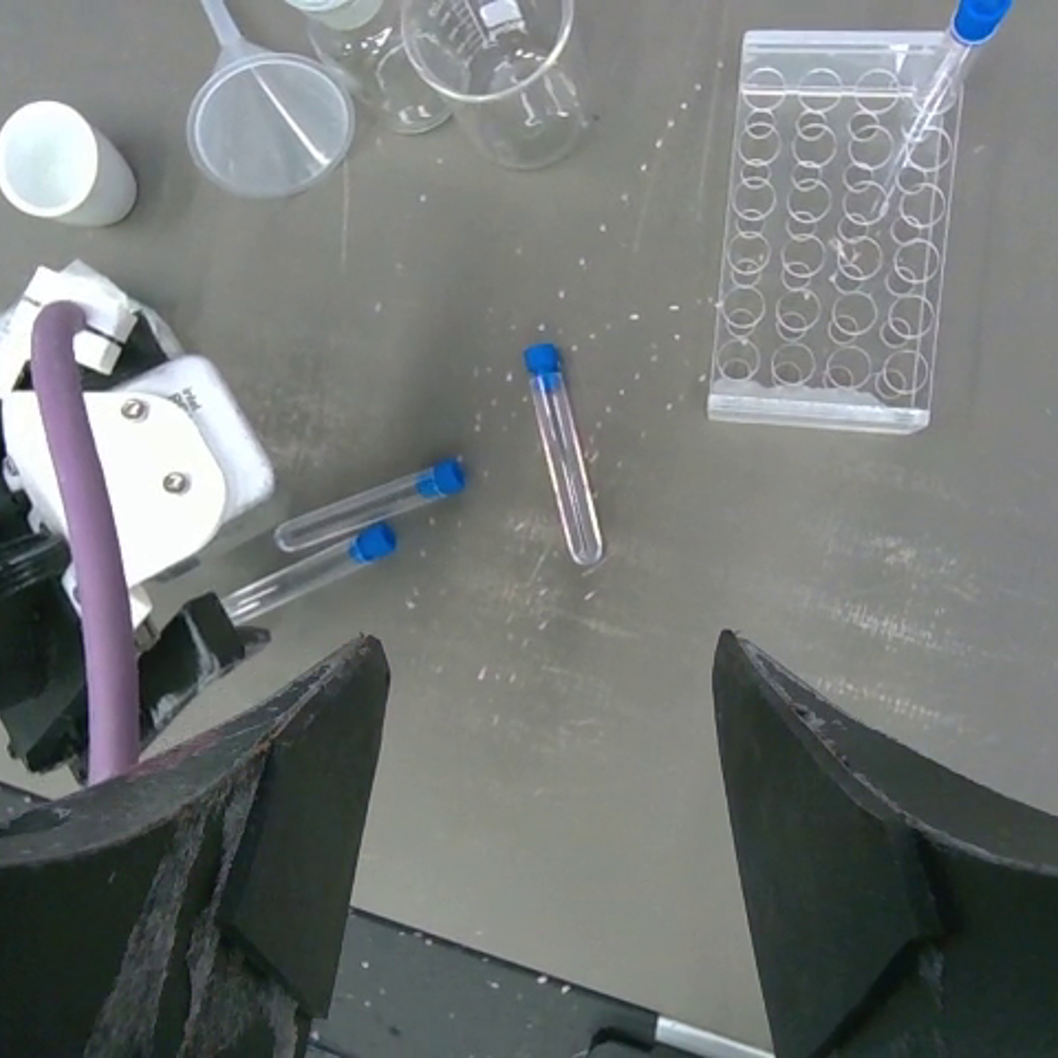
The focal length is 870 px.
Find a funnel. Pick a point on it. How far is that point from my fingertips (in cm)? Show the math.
Where the fingertips would meet: at (549, 653), depth ≈ 14.9 cm
Funnel: at (267, 122), depth ≈ 33.3 cm
Ahead = object depth - fingertip depth = 33.3 - 14.9 = 18.4 cm
Right of the fingertips ≈ -11.4 cm
Down from the fingertips ≈ -18.1 cm
Total distance = √(ahead² + right² + down²) = √(18.4² + (-11.4)² + (-18.1)²) = 28.2 cm
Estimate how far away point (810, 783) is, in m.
0.09
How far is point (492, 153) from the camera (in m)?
0.34
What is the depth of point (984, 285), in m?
0.32
